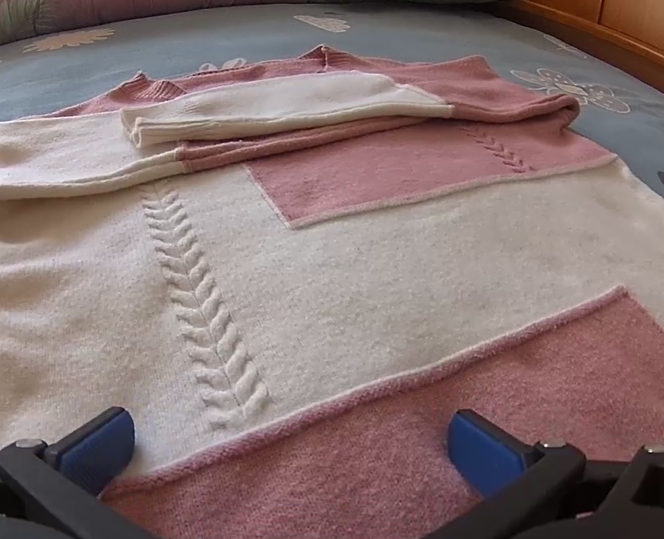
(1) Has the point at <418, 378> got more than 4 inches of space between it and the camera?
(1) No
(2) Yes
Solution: 2
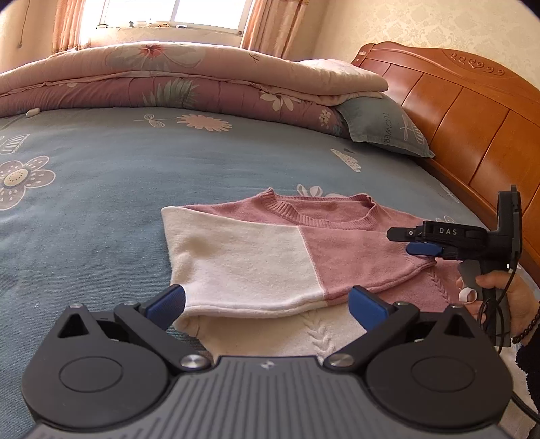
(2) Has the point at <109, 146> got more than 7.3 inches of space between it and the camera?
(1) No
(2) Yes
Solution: 2
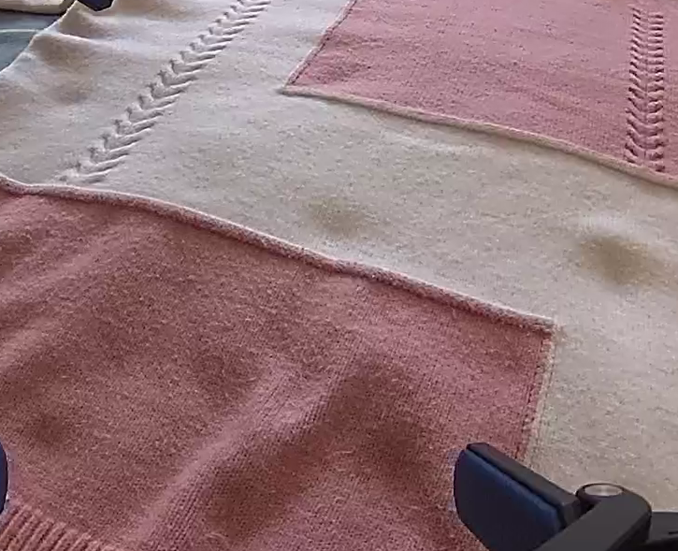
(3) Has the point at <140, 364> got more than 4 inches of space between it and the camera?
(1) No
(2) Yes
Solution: 2
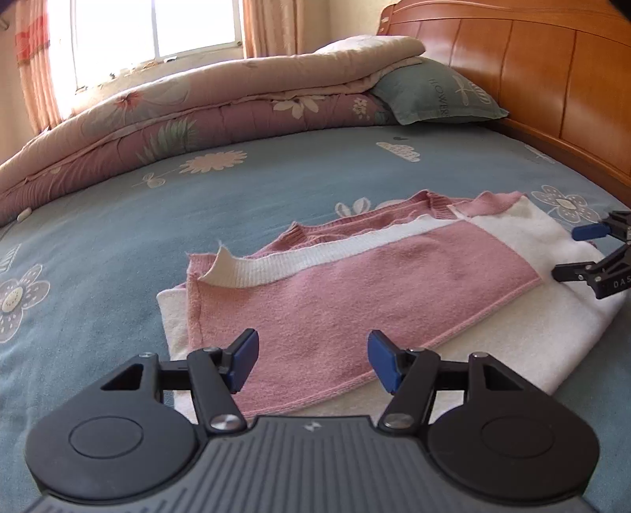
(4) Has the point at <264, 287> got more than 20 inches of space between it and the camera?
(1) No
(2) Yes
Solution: 1
